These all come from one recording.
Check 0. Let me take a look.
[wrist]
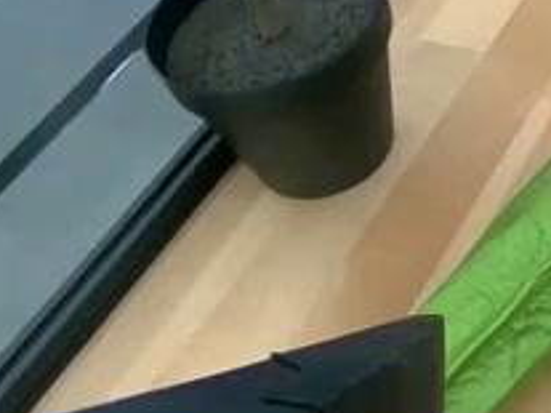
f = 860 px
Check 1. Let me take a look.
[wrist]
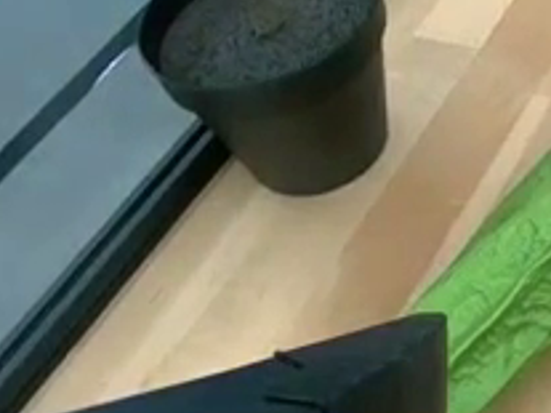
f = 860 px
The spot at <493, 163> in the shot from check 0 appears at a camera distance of 50.7 centimeters.
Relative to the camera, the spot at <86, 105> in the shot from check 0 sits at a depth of 222.0 centimeters.
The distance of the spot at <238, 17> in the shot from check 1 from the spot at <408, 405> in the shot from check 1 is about 42.9 centimeters.
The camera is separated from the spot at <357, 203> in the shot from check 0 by 51.4 centimeters.
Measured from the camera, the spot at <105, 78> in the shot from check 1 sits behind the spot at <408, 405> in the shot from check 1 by 216.2 centimeters.
